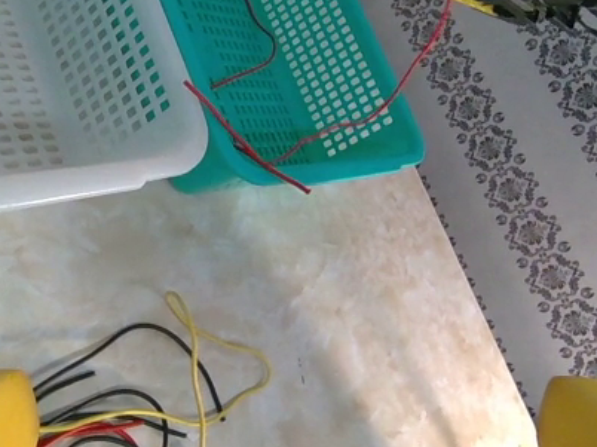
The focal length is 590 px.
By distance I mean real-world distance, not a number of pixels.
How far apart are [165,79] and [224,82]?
0.18m

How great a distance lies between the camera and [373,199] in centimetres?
66.0

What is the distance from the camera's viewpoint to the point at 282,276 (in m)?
0.52

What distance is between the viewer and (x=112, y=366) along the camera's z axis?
380mm

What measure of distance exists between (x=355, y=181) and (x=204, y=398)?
316 millimetres

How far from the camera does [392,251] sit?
0.65 m

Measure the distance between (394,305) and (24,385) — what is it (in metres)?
0.54

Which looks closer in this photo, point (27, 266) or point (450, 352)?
point (27, 266)

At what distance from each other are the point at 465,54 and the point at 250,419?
554 mm

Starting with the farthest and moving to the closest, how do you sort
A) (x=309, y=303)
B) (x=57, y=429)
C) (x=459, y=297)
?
(x=459, y=297) → (x=309, y=303) → (x=57, y=429)

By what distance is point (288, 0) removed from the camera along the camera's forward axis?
2.030ft

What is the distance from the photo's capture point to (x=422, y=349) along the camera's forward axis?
61.4 cm

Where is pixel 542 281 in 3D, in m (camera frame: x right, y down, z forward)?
(0.305, 0.072, 0.742)

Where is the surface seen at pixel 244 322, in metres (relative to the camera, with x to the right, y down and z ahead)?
(-0.043, 0.078, 0.468)

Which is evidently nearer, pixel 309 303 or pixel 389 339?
pixel 309 303

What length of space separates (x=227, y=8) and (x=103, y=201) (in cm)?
29.1

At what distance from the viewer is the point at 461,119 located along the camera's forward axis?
2.558 feet

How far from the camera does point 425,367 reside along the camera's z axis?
1.982 feet

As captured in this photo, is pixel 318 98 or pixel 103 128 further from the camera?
pixel 318 98

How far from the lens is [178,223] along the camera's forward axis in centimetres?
46.1

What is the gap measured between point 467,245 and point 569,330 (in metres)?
0.16

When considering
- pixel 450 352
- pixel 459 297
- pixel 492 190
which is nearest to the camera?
pixel 450 352

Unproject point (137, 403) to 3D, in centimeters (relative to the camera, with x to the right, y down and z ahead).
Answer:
(-10.5, 11.6, 38.2)
